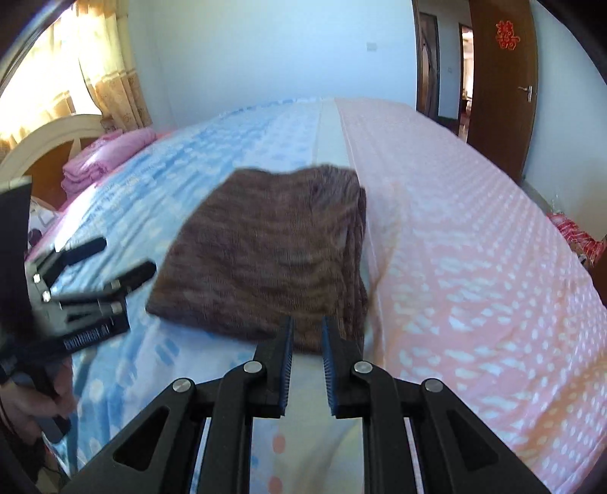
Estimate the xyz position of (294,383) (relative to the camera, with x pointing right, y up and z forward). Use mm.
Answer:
(-8, -89, 156)

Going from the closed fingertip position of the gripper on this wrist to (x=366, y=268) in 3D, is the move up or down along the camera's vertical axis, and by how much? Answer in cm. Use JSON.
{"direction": "up", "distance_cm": 3.0}

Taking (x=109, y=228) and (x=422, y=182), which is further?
(x=109, y=228)

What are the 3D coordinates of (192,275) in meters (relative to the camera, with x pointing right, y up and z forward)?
(-0.108, -0.013, 0.204)

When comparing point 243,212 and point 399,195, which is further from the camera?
point 399,195

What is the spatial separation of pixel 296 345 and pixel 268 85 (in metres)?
2.33

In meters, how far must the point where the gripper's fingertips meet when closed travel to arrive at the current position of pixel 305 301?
0.07

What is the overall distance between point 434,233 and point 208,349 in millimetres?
270

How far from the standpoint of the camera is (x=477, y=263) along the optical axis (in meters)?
0.21

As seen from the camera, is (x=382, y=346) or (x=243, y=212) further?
(x=243, y=212)

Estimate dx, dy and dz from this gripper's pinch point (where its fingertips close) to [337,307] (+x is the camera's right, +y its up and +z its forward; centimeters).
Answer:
(2.5, 0.0, 5.3)

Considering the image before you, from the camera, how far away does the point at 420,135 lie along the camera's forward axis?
52.2cm

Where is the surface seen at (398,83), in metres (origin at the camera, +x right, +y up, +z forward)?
(0.874, 1.677, 1.600)

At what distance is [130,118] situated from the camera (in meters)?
1.20

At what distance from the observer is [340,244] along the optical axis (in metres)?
0.22

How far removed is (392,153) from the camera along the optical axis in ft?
1.40

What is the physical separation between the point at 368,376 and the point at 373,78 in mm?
2391

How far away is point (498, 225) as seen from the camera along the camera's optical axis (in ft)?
0.80

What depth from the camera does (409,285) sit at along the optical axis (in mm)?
204

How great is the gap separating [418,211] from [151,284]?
352mm

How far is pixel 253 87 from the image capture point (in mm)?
1723

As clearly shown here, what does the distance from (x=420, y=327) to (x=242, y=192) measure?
0.26 metres

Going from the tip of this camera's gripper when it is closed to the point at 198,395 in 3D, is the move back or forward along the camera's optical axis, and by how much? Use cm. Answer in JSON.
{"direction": "back", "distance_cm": 6.6}

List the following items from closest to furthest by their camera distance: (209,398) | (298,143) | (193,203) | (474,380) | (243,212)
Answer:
(209,398) → (474,380) → (243,212) → (193,203) → (298,143)

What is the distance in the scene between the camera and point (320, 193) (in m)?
0.28

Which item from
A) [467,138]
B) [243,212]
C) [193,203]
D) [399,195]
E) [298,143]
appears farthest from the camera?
[467,138]
